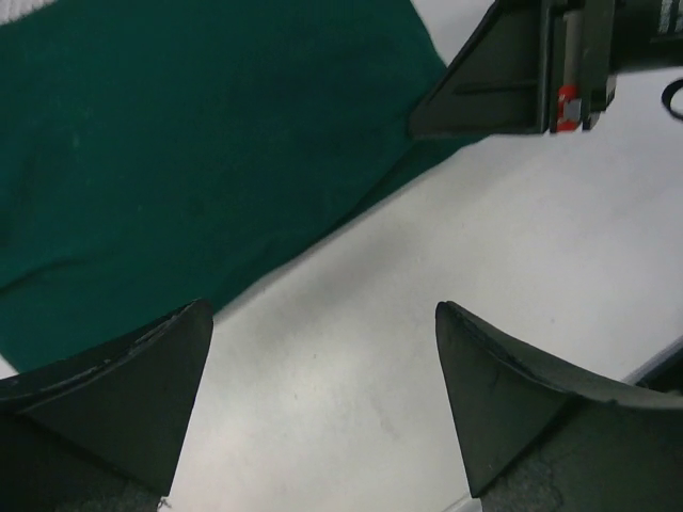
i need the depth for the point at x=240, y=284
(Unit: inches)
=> 13.7 in.
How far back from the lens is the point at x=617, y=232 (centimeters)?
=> 42.0 cm.
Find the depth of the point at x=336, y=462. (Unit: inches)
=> 15.0 in.
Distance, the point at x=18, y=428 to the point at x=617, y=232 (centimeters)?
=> 49.0 cm.
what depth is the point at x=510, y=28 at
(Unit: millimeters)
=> 200 mm.
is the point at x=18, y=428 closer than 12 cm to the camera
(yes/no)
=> Yes.
